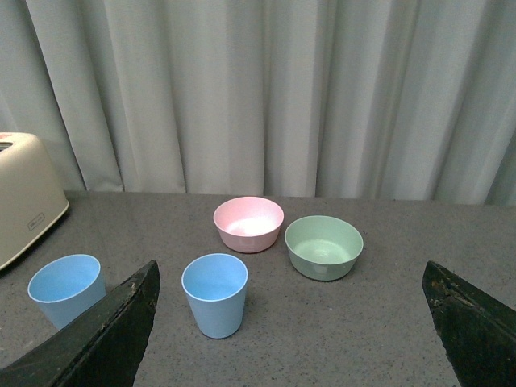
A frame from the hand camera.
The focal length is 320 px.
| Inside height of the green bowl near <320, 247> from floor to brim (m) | 0.046 |
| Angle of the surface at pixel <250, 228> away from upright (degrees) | 73 |
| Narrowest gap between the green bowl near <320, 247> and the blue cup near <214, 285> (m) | 0.093 |
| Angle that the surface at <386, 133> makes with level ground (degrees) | 89 |
